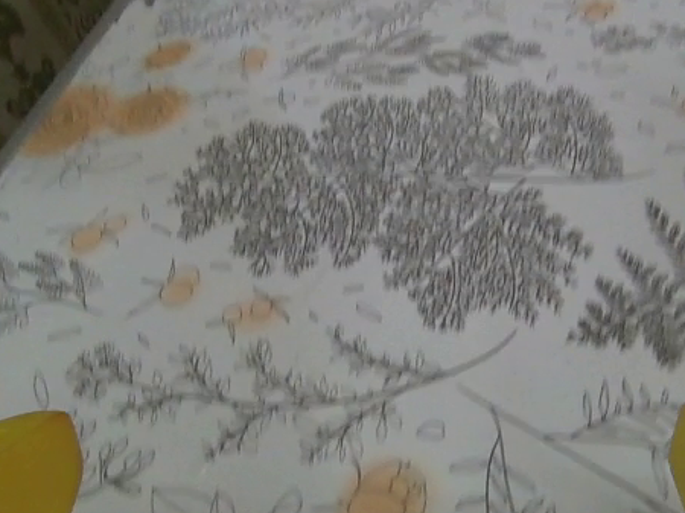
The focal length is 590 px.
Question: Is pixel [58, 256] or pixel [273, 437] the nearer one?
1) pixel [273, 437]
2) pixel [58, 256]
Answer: 1)

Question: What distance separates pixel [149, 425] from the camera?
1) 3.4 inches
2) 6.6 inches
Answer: 2)

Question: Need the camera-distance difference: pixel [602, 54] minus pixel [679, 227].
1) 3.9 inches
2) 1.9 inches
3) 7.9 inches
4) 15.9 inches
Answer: 2)

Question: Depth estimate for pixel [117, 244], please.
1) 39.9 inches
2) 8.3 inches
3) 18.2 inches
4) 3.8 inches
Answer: 2)

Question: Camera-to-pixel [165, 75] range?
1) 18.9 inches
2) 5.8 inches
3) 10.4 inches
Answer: 3)

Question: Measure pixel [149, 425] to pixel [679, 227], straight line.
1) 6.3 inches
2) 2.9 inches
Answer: 1)

